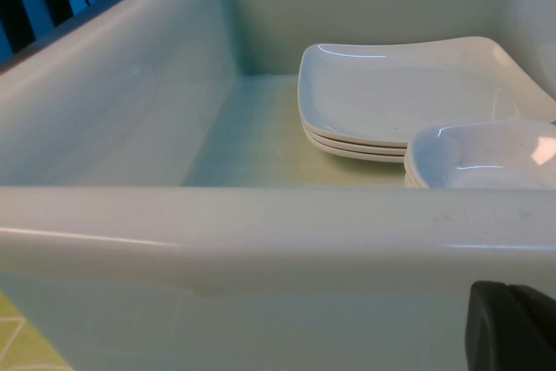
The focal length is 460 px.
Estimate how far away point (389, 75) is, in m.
0.522
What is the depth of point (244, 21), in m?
0.546
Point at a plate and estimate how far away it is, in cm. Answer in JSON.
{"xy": [381, 91], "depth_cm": 48.9}
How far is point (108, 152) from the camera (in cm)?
28.6
